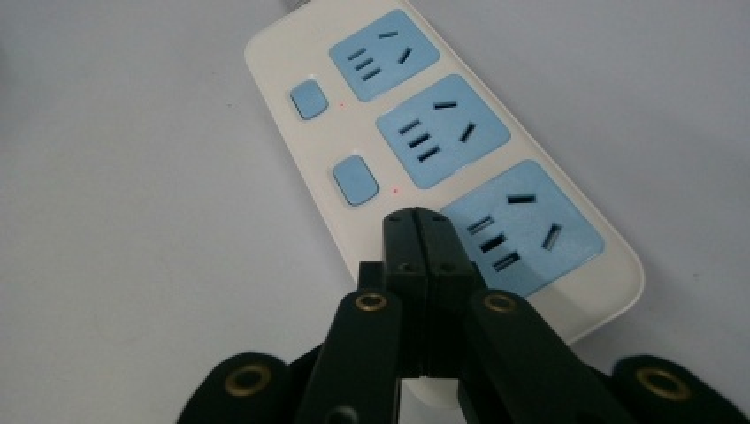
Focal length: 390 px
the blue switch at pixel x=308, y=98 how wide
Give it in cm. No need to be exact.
1 centimetre
